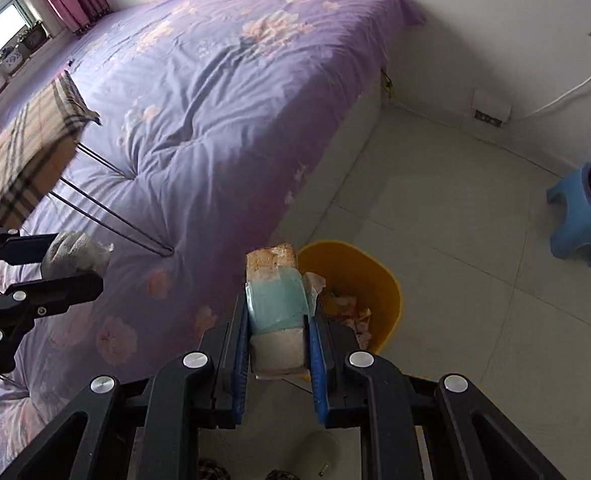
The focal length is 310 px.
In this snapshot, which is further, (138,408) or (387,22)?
(387,22)

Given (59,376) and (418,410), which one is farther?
(59,376)

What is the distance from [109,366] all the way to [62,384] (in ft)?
0.36

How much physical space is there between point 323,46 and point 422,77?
1.815 ft

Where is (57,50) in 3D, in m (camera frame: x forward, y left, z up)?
(1.252, 1.511, 1.188)

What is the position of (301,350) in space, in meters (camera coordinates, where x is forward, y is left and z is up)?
(0.098, -0.002, -0.036)

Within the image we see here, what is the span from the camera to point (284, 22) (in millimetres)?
692

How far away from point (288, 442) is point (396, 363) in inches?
14.07

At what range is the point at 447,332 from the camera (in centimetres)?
75.3

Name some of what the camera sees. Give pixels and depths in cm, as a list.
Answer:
- yellow trash bin (382, 285): 52.5 cm
- plaid-topped folding table (29, 154): 21.3 cm
- purple flowered cover (231, 92): 59.1 cm
- flattened wrapper (276, 300): 10.7 cm
- crumpled white-grey cloth wad (72, 250): 13.2 cm

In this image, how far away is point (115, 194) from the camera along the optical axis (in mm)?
553

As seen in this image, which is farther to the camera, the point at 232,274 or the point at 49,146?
the point at 232,274

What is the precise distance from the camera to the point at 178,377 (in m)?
0.07

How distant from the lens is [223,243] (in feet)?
1.58

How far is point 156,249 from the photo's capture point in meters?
0.47

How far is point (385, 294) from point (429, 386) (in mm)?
484

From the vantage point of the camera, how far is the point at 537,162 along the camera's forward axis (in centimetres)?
90.3

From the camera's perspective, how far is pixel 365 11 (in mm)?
629
